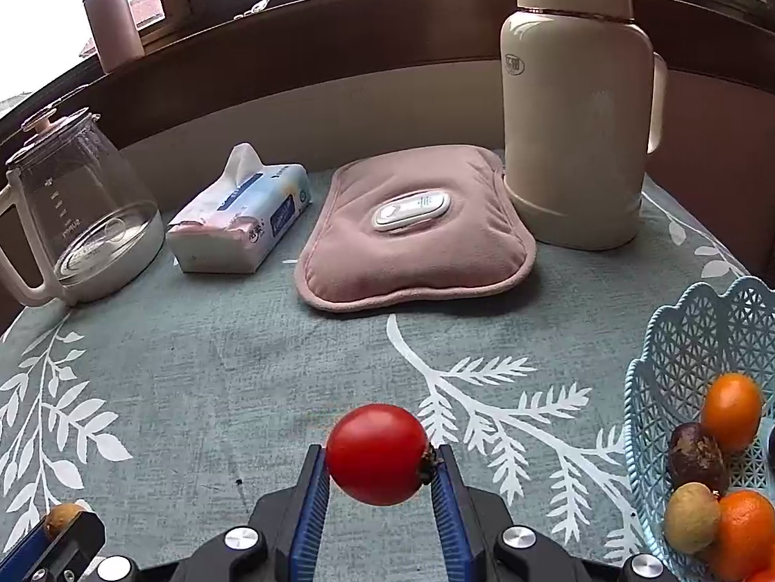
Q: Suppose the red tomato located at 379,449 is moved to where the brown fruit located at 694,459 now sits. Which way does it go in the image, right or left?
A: right
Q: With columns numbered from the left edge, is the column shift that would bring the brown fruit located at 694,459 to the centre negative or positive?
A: negative
